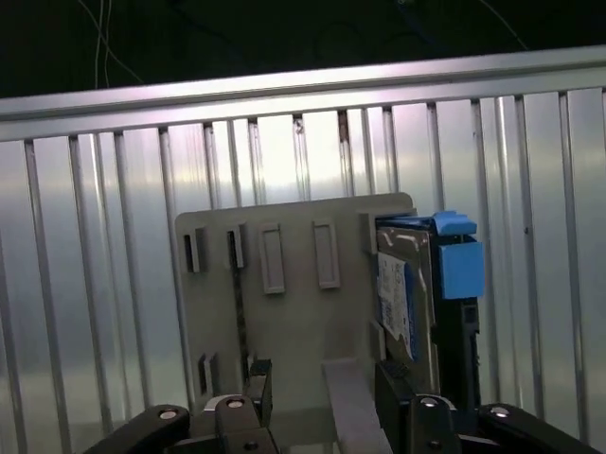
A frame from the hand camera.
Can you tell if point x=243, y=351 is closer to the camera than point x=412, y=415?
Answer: No.
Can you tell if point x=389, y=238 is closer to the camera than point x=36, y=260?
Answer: Yes.
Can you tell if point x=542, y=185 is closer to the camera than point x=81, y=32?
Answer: Yes.
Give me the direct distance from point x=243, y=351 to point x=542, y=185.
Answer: Approx. 304 millimetres.
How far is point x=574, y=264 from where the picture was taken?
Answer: Approx. 342 millimetres.
